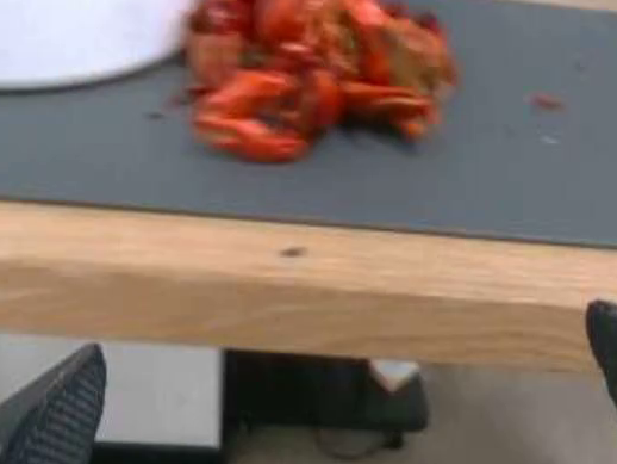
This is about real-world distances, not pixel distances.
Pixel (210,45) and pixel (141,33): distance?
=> around 4 cm
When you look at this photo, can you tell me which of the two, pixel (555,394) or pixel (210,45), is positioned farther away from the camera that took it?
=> pixel (555,394)
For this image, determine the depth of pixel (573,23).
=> around 52 cm
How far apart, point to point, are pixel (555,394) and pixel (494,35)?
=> around 114 cm
